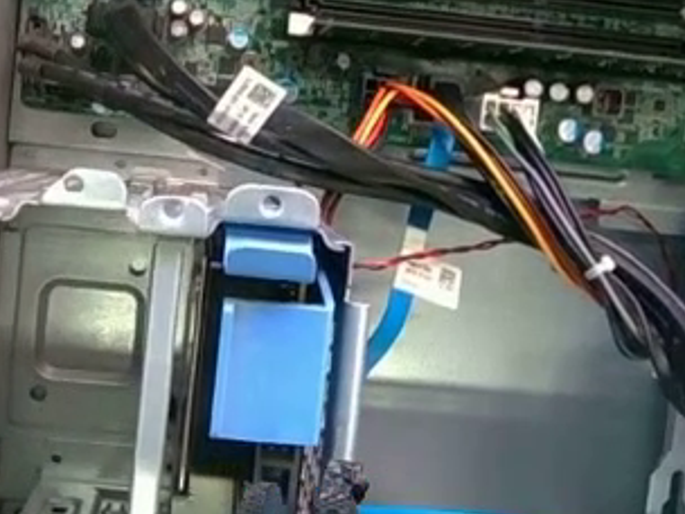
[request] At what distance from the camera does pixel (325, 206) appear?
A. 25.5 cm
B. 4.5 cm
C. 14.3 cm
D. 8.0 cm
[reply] A.
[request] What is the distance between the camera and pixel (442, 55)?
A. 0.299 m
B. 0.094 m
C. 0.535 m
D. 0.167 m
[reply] A.
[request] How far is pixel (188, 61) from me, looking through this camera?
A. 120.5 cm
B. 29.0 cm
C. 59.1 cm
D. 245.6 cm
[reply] B.
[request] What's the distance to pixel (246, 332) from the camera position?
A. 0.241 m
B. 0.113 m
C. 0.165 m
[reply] C.
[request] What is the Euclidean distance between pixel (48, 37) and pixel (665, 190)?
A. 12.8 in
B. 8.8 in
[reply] B.
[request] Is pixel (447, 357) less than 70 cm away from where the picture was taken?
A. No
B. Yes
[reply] B.
